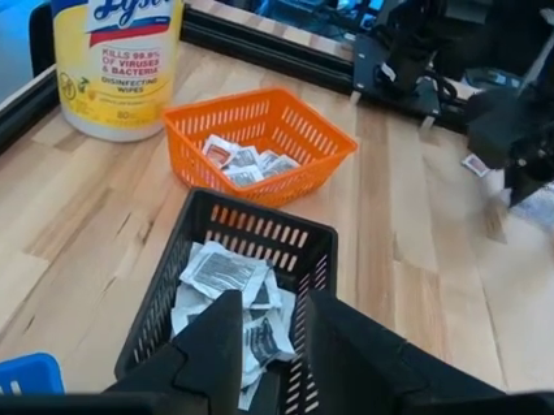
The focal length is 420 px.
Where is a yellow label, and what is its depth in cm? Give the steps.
Position in the image: (115, 34)
Edges: (57, 65), (173, 65)
Span in the image = 173 - 57 = 116 px
True span ≈ 10.2 cm
Depth = focal length · true span / span in the image = 420 · 10.2 / 116 = 36.9 cm
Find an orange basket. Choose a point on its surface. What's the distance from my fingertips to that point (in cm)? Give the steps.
Where the fingertips would meet: at (277, 311), depth ≈ 11.0 cm
Orange basket: at (263, 119), depth ≈ 45.3 cm
Forward = object depth - fingertip depth = 45.3 - 11.0 = 34.3 cm
Right of the fingertips ≈ 1.7 cm
Down from the fingertips ≈ -14.7 cm
Total distance = √(forward² + right² + down²) = √(34.3² + 1.7² + (-14.7)²) = 37.4 cm
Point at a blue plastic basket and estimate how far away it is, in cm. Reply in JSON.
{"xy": [29, 375], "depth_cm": 19.5}
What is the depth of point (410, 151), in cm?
53.3
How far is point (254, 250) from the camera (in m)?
0.335
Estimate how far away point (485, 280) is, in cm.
40.0
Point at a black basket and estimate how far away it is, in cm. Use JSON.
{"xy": [256, 232], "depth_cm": 32.6}
